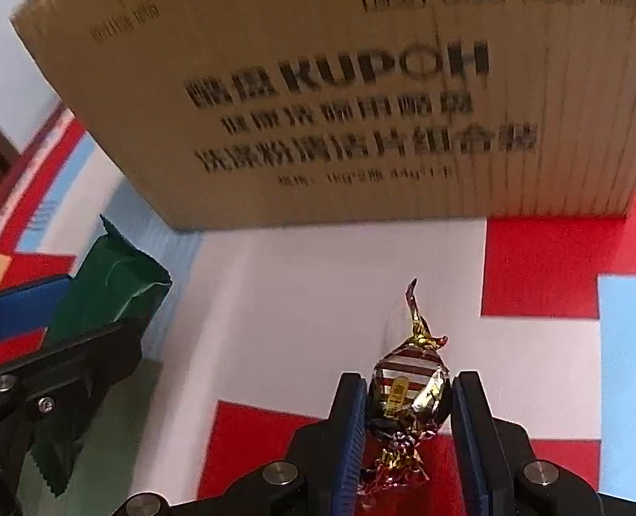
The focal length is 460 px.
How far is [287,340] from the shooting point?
0.191m

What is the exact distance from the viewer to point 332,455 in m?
0.082

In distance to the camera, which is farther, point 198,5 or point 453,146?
point 453,146

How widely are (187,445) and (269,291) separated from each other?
7.8cm

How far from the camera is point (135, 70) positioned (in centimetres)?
14.7

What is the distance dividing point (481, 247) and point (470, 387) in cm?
9.6

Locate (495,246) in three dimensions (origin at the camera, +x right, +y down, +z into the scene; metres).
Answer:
(0.073, -0.005, 0.181)

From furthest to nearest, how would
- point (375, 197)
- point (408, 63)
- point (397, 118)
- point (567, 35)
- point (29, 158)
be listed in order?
1. point (29, 158)
2. point (375, 197)
3. point (397, 118)
4. point (408, 63)
5. point (567, 35)

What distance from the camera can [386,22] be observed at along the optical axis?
0.115m

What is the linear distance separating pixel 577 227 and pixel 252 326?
0.147 m

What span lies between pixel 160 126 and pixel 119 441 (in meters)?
0.142

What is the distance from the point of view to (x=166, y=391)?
19.8cm

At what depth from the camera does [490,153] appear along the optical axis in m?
0.151

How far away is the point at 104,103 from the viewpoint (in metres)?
0.165

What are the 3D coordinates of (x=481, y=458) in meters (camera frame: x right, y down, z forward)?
(0.029, 0.037, 0.075)

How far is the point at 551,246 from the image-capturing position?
172 mm

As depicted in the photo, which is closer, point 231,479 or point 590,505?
point 590,505

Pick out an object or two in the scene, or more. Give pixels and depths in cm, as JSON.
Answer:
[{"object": "foil-wrapped candy", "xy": [407, 391], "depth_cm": 10.6}, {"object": "green packet", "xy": [111, 286], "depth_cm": 13.8}]
